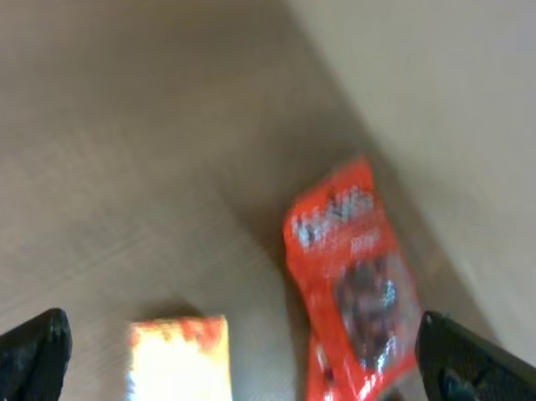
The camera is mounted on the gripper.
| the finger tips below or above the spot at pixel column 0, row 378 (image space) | Above. |
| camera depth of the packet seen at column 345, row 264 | 279 millimeters. |
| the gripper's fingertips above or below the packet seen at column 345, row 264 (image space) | Below. |
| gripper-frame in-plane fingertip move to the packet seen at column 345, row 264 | Right 74 millimeters, down 95 millimeters. |
